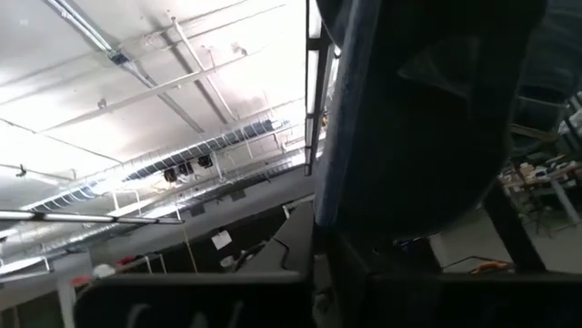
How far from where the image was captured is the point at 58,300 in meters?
4.526

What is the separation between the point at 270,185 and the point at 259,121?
62.07 inches

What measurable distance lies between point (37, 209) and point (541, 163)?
7.520m

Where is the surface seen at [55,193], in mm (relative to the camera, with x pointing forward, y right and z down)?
(3897, -3191, 359)

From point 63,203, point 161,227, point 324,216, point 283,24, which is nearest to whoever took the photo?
point 324,216

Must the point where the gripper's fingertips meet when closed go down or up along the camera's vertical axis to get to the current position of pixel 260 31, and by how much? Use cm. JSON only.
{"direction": "up", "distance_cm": 130.3}

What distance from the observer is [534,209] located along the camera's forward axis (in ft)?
15.797

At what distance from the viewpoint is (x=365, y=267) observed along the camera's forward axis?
0.063 m

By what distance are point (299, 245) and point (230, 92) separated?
3.613m

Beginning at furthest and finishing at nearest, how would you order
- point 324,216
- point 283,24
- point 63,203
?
point 63,203
point 283,24
point 324,216

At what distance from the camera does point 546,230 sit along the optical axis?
13.972 feet

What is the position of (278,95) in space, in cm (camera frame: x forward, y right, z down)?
(393.1, -19.7, -95.2)

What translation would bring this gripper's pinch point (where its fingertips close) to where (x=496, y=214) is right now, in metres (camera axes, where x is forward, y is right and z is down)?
(0.460, 0.388, 0.074)

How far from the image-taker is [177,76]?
2.971m

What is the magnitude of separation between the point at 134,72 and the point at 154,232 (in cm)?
320.9

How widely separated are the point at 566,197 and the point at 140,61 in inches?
227.34

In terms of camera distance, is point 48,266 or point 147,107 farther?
point 48,266

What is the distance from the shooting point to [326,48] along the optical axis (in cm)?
196.8

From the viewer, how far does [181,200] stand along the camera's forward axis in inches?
197.25

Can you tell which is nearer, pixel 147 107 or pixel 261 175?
pixel 147 107

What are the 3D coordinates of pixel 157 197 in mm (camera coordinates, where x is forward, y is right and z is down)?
(4746, -2195, 493)

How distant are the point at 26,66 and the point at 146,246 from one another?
340.1 cm

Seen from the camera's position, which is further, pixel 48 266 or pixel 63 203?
pixel 48 266

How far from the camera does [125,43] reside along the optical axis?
2.410 m

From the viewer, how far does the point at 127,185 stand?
4.281 meters

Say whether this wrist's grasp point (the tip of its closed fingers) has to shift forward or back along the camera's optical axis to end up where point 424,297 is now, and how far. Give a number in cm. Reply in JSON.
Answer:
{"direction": "back", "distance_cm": 7.0}

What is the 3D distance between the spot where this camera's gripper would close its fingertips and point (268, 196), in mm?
5236
